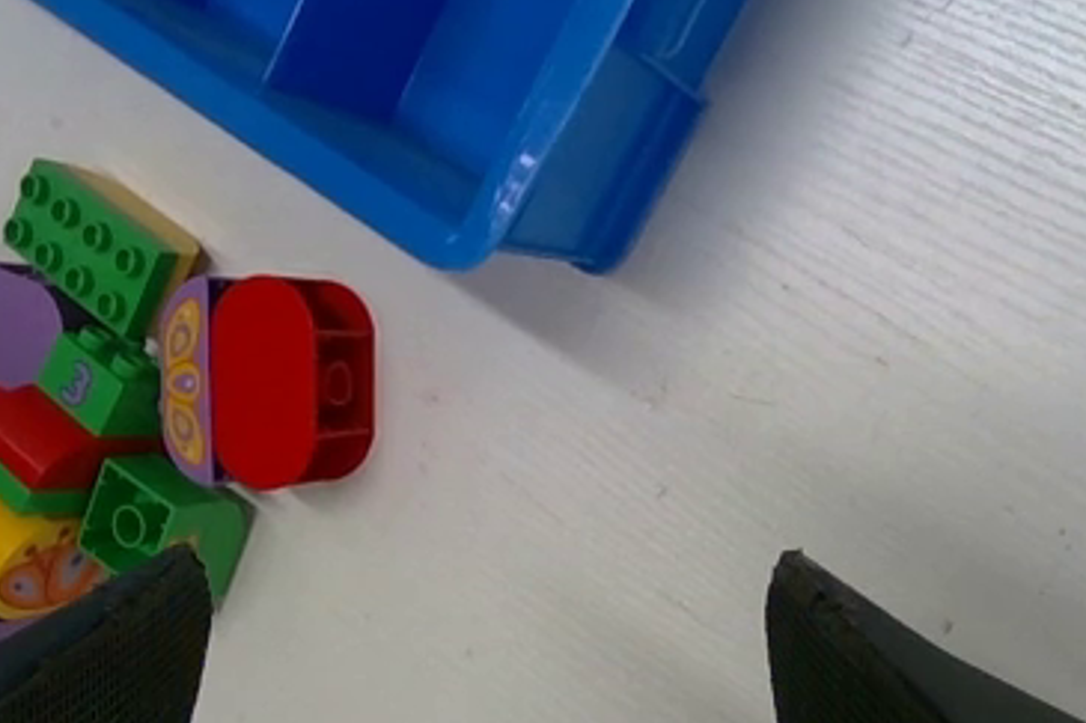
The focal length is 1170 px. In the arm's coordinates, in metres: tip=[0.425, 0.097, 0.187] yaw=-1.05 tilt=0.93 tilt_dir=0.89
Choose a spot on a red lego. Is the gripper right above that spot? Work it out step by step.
Red lego: pixel (290, 346)
Where the gripper would land: (801, 486)
Gap right in the image ≈ -0.141 m
Gap up in the image ≈ 0.037 m
Image right, in the arm's axes = (cos(yaw), sin(yaw)) = (cos(-1.05), sin(-1.05)) = (0.498, -0.867)
Image up, in the arm's axes = (-sin(yaw), cos(yaw)) = (0.867, 0.498)
Move = gap right * image right + gap up * image up = -0.141 * (0.498, -0.867) + 0.037 * (0.867, 0.498) = (-0.038, 0.141) m
New position = tip + move = (0.425, 0.097) + (-0.038, 0.141) = (0.387, 0.238) m
Length of the move = sqrt((-0.038)^2 + 0.141^2) = 0.146 m
Lined up (within 0.02 m)? 0.146 >= 0.02, so no
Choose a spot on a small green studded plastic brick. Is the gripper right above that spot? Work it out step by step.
Small green studded plastic brick: pixel (72, 233)
Where the gripper would land: (801, 486)
Gap right in the image ≈ -0.230 m
Gap up in the image ≈ 0.075 m
Image right, in the arm's axes = (cos(yaw), sin(yaw)) = (cos(-1.05), sin(-1.05)) = (0.498, -0.867)
Image up, in the arm's axes = (-sin(yaw), cos(yaw)) = (0.867, 0.498)
Move = gap right * image right + gap up * image up = -0.230 * (0.498, -0.867) + 0.075 * (0.867, 0.498) = (-0.050, 0.237) m
New position = tip + move = (0.425, 0.097) + (-0.050, 0.237) = (0.375, 0.334) m
Length of the move = sqrt((-0.050)^2 + 0.237^2) = 0.242 m
Lined up (within 0.02 m)? 0.242 >= 0.02, so no
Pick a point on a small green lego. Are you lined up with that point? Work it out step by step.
Small green lego: pixel (147, 510)
Where the gripper would land: (801, 486)
Gap right in the image ≈ -0.192 m
Gap up in the image ≈ -0.012 m
Image right, in the arm's axes = (cos(yaw), sin(yaw)) = (cos(-1.05), sin(-1.05)) = (0.498, -0.867)
Image up, in the arm's axes = (-sin(yaw), cos(yaw)) = (0.867, 0.498)
Move = gap right * image right + gap up * image up = -0.192 * (0.498, -0.867) + (-0.012) * (0.867, 0.498) = (-0.106, 0.160) m
New position = tip + move = (0.425, 0.097) + (-0.106, 0.160) = (0.319, 0.257) m
Length of the move = sqrt((-0.106)^2 + 0.160^2) = 0.192 m
Lined up (within 0.02 m)? 0.192 >= 0.02, so no
